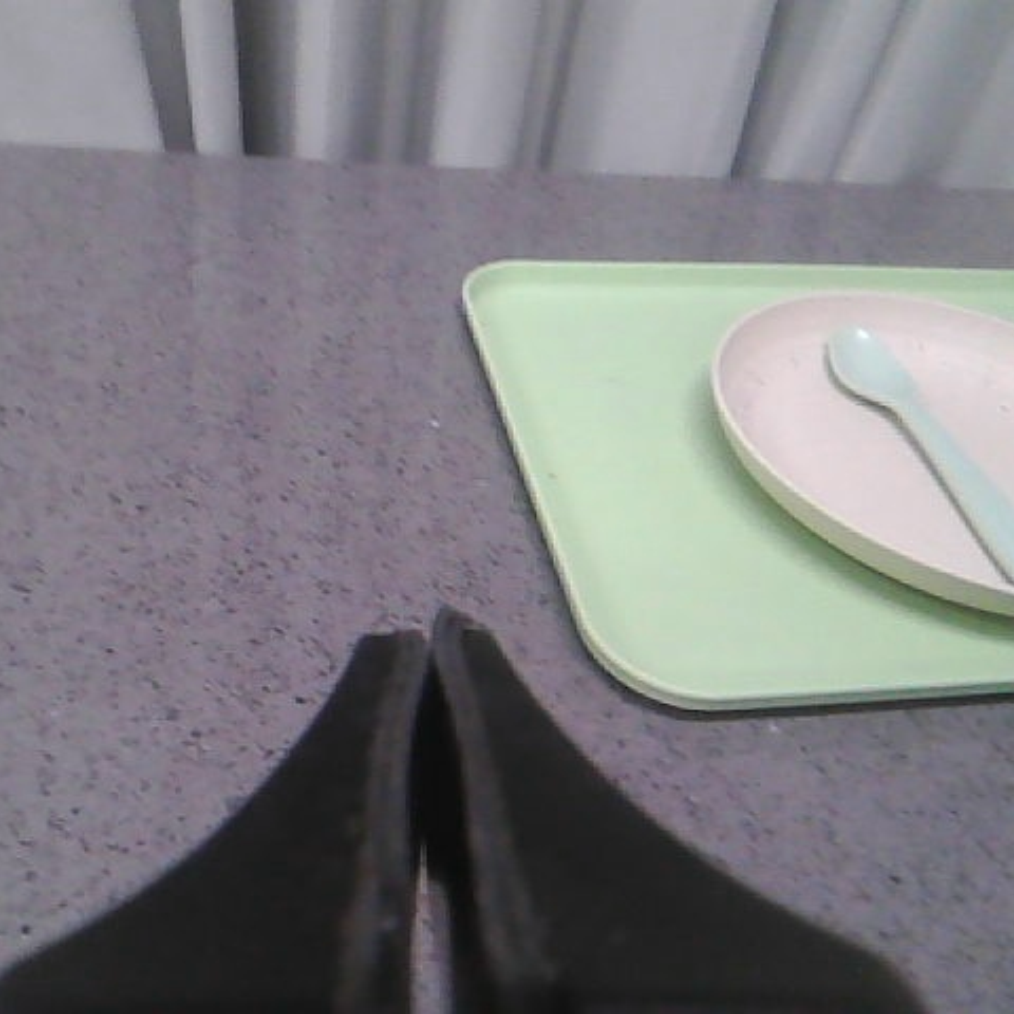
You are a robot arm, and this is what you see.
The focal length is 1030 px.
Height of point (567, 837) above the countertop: 19 cm
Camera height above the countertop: 25 cm
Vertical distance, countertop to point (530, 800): 18 cm
